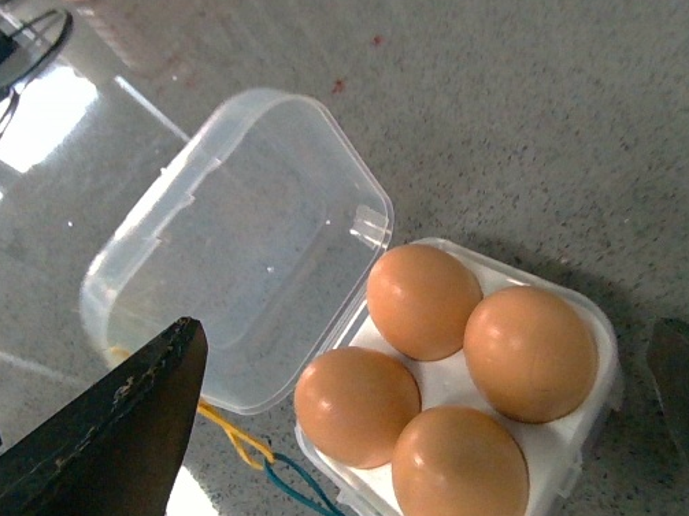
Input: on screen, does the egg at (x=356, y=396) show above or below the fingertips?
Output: below
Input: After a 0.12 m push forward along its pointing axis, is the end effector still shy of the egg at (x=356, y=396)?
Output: no
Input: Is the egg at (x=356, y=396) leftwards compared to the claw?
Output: yes
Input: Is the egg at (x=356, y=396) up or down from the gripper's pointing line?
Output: down
